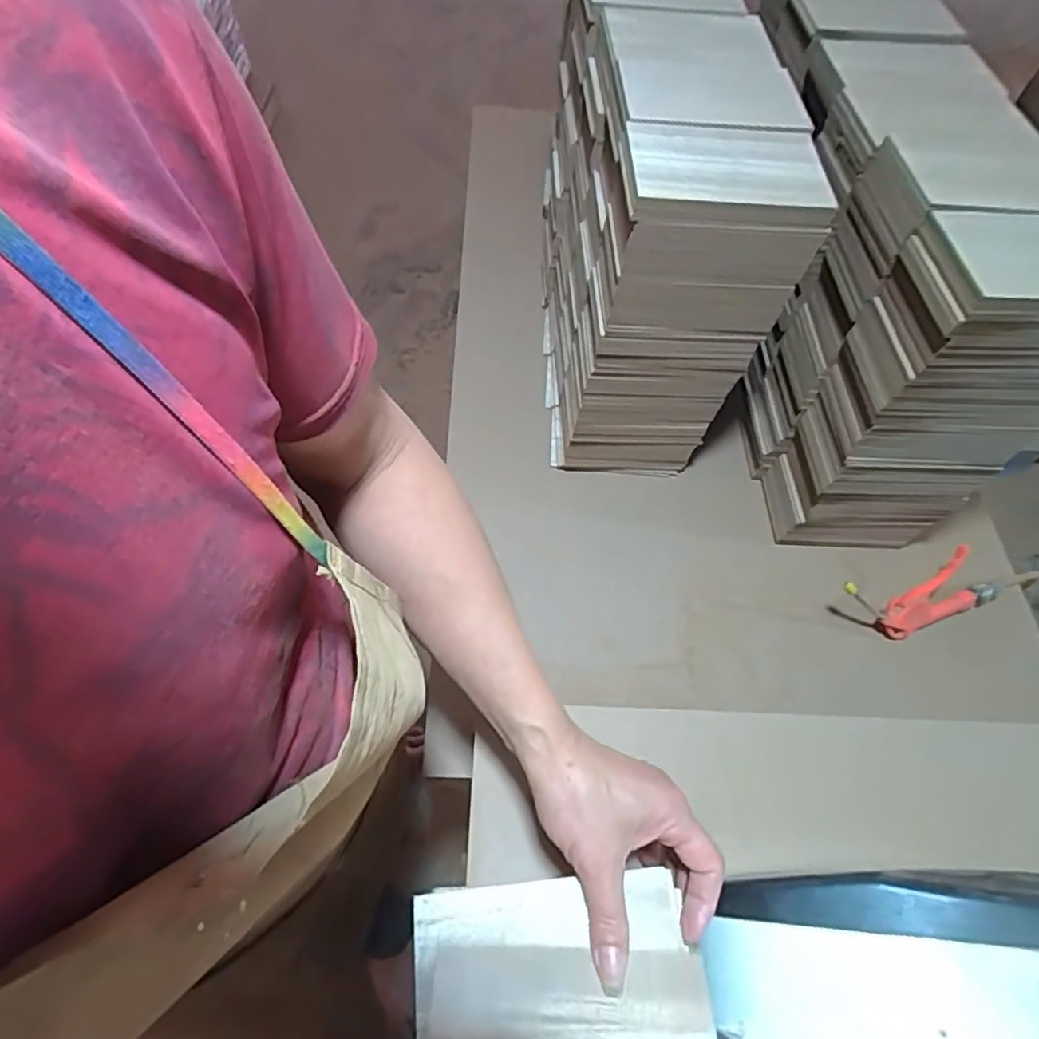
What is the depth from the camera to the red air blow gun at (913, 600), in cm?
71.4
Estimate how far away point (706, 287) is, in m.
0.605
